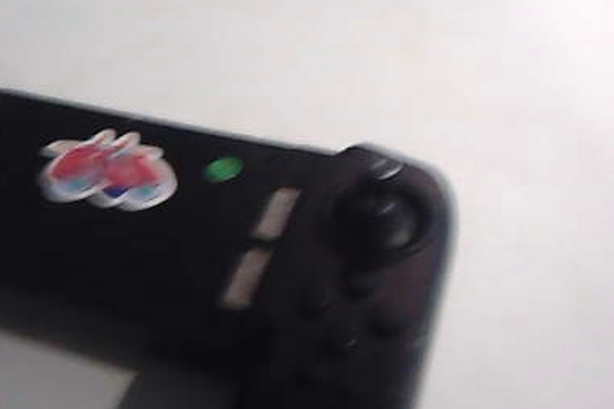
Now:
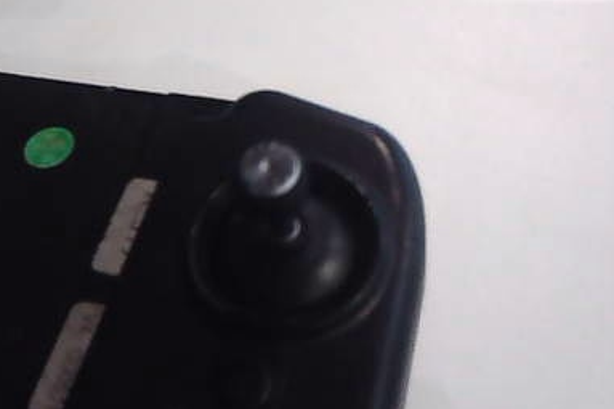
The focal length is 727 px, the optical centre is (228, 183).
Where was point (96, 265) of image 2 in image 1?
[259, 233]
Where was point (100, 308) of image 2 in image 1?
[268, 251]
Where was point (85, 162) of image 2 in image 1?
[248, 178]
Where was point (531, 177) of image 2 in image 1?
[520, 223]
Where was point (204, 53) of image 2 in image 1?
[305, 133]
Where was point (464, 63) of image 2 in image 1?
[479, 154]
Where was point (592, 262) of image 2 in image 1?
[556, 274]
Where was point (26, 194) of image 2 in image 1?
[212, 193]
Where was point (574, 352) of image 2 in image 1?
[543, 321]
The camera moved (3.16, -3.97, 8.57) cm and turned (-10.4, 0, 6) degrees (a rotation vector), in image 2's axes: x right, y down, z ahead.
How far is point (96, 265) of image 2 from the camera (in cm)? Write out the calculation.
In image 1: (259, 233)
Lens distortion: small
With the camera's turn undone = (259, 233) rotated by (10.4, 0, -6) degrees = (257, 97)
Shift in y = 97 - 265 = -168 px
Pixels from centre = 97 - 183 = -86 px
Depth = (focal length * move down - pixels from centre * move ahead) / shift = (727 * (-3.97) - (-86) * 8.57) / (-168) = (-2886.19 - (-737.02)) / (-168) = -2149.17 / (-168) = 12.8 cm
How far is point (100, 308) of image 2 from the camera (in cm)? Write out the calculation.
In image 1: (268, 251)
Lens distortion: small
With the camera's turn undone = (268, 251) rotated by (10.4, 0, -6) degrees = (268, 114)
Shift in y = 114 - 308 = -194 px
Pixels from centre = 114 - 183 = -69 px
Depth = (focal length * move down - pixels from centre * move ahead) / shift = (727 * (-3.97) - (-69) * 8.57) / (-194) = (-2886.19 - (-591.33)) / (-194) = -2294.86 / (-194) = 11.8 cm
